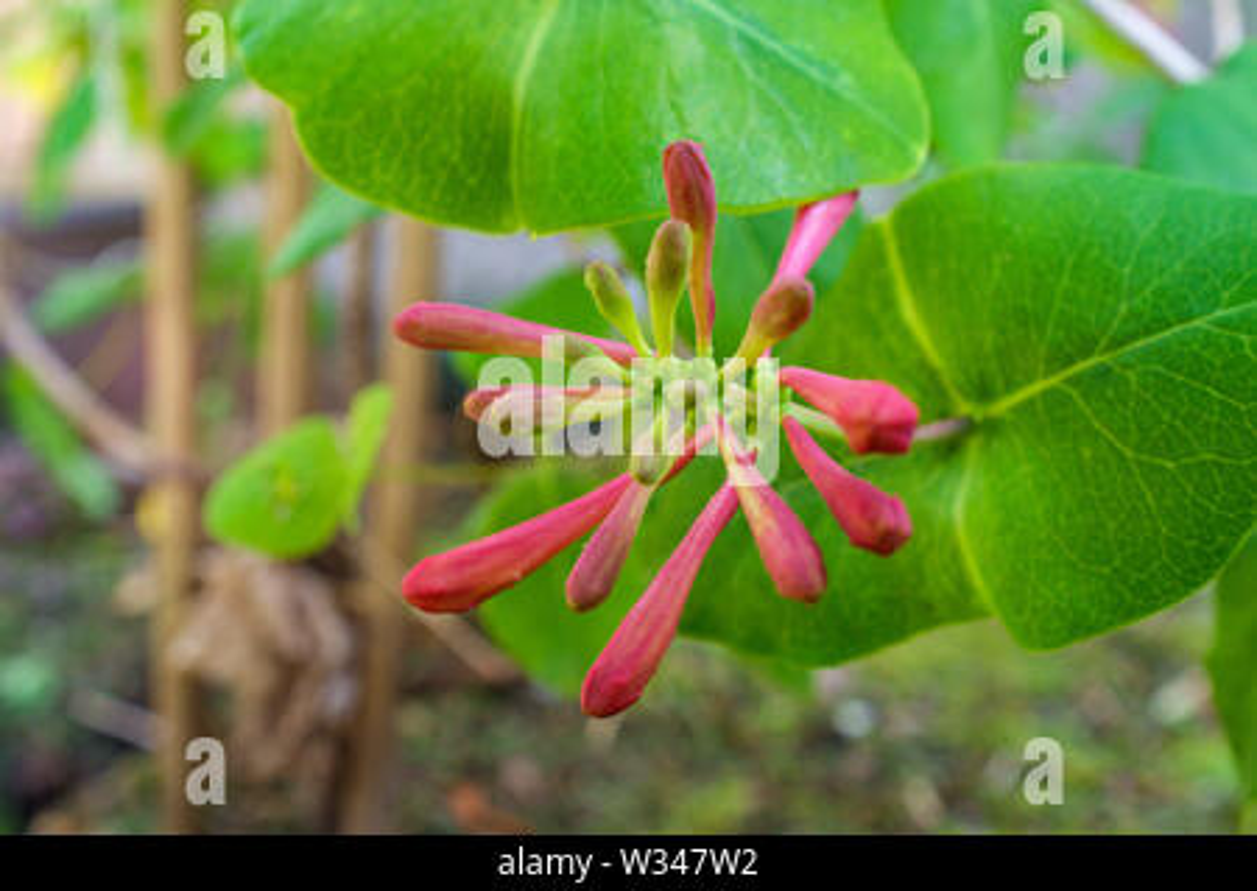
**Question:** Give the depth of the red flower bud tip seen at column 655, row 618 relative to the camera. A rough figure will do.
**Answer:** 22cm

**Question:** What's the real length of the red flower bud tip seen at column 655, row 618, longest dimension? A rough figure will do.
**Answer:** 3cm

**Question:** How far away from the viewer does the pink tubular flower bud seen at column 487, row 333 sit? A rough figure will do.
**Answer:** 23cm

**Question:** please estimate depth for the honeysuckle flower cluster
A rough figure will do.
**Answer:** 22cm

